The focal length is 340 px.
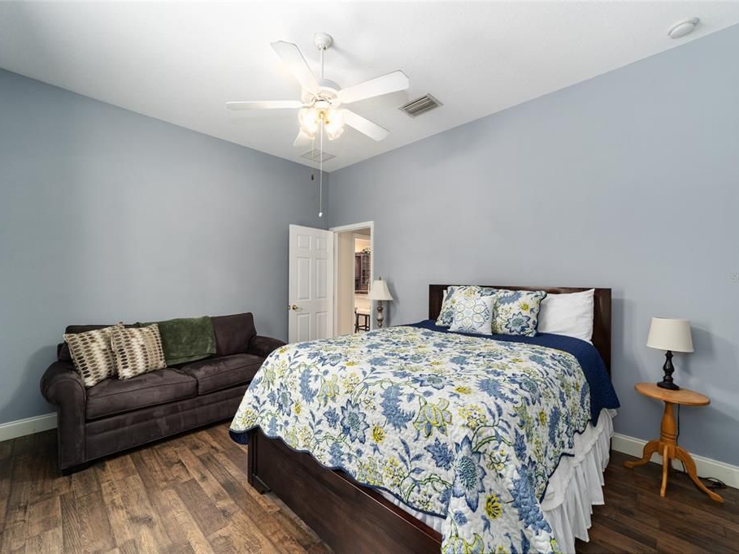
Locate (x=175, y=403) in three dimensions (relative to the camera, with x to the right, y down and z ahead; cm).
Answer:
(-160, 104, 276)

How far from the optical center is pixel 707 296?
2395 mm

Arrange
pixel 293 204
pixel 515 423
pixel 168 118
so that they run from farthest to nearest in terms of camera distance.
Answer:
1. pixel 293 204
2. pixel 168 118
3. pixel 515 423

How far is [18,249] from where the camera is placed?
2.76 metres

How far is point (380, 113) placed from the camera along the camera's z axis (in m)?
3.47

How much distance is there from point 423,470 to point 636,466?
2.15m

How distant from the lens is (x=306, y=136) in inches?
104

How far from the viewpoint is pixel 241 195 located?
4.27m

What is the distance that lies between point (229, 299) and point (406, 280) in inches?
86.6

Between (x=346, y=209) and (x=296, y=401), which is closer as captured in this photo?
(x=296, y=401)

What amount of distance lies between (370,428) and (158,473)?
180cm

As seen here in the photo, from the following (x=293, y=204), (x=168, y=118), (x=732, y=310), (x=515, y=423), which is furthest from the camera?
(x=293, y=204)

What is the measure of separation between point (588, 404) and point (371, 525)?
1562 millimetres

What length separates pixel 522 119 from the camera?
3.29 metres

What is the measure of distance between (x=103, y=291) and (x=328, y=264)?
2.74m

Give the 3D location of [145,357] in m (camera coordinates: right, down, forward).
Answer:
(-1.93, 0.69, 2.89)

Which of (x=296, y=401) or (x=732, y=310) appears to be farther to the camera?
(x=732, y=310)

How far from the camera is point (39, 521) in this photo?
5.92 ft

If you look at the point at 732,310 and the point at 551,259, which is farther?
the point at 551,259

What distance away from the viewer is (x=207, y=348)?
3.46 meters

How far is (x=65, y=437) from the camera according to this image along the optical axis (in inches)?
87.5

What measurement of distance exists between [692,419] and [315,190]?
15.5 feet

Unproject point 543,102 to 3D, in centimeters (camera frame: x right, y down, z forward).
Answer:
(158, -159, 316)
